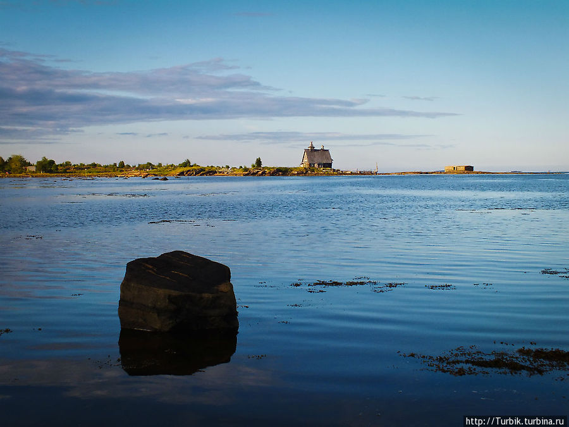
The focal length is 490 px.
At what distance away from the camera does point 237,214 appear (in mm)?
52656

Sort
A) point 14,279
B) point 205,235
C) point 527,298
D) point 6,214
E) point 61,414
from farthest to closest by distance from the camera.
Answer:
point 6,214 → point 205,235 → point 14,279 → point 527,298 → point 61,414

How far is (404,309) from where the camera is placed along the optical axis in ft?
50.5

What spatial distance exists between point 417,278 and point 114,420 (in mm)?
14206

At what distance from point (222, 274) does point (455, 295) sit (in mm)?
8410

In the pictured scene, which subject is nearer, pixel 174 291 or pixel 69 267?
pixel 174 291

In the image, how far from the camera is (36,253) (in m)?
27.0

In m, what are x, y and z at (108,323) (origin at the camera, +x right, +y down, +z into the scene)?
(-5.05, 3.16, 14.19)

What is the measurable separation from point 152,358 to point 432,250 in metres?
19.5

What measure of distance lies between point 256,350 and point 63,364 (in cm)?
440

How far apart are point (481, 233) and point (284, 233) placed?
46.2 feet

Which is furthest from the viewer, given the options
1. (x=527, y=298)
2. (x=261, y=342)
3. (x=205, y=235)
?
(x=205, y=235)

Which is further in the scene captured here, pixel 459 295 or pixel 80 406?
pixel 459 295

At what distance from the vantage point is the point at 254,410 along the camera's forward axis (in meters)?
9.01

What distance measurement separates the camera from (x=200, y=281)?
13.6 metres

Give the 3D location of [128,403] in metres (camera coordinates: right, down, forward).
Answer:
(-2.93, 3.57, 9.30)

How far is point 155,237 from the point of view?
33719mm

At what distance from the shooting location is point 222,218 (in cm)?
4847

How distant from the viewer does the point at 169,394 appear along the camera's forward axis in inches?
381

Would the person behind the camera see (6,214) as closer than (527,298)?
No

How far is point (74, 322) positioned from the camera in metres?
14.2

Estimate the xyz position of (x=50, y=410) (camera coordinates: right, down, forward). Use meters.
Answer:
(-4.26, 3.58, 9.01)

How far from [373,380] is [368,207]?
54658 millimetres
